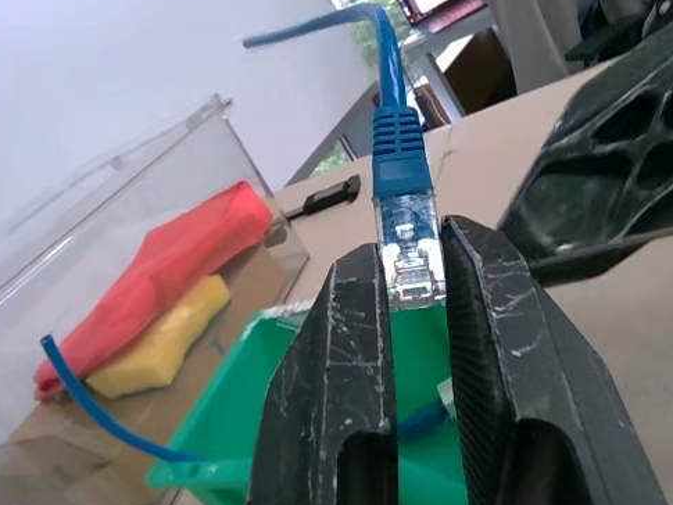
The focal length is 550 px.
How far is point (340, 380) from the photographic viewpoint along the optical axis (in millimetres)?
63

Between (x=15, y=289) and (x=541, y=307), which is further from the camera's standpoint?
(x=15, y=289)

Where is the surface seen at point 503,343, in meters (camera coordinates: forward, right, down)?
(0.064, 0.020, 0.011)

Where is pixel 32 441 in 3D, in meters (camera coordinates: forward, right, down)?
(0.329, -0.175, 0.109)

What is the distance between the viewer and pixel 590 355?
0.207 ft

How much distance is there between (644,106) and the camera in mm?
77

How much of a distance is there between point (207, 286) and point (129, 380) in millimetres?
88

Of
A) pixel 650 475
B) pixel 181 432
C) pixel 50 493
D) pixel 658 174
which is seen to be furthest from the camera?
pixel 50 493

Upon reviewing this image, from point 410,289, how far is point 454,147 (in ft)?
1.668

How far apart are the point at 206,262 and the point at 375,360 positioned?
38.7 centimetres

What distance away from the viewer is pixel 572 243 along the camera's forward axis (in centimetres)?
8.1

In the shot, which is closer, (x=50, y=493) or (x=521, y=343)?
(x=521, y=343)

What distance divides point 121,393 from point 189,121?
20.5 centimetres

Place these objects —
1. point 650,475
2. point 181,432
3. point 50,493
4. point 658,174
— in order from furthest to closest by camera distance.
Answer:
point 50,493 → point 181,432 → point 658,174 → point 650,475

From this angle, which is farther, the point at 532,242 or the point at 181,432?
the point at 181,432

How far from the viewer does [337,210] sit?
609 mm

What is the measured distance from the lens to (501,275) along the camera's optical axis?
2.95 inches

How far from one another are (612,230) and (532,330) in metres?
0.025

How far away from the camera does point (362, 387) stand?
63 millimetres

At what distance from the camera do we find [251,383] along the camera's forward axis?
0.316 metres

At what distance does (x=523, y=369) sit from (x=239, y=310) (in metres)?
0.402

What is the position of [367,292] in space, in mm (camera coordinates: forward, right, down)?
(77, 4, 5)

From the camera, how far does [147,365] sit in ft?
1.243
